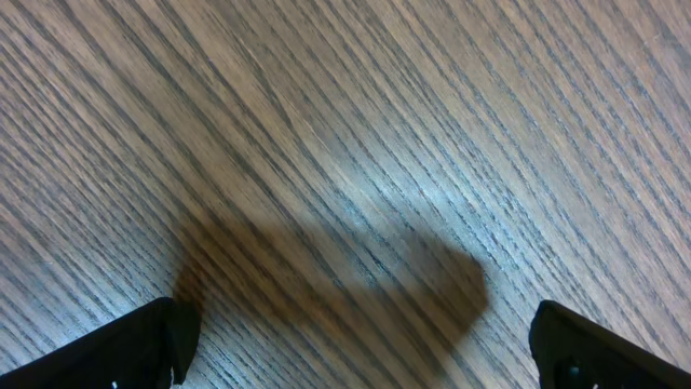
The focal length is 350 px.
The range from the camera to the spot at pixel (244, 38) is 0.093 meters.
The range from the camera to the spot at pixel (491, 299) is 0.111 meters.
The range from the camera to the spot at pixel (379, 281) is 0.104 meters.
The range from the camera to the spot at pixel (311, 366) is 0.103 meters.
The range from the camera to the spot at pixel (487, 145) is 0.107 meters.
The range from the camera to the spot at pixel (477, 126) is 0.106 meters.
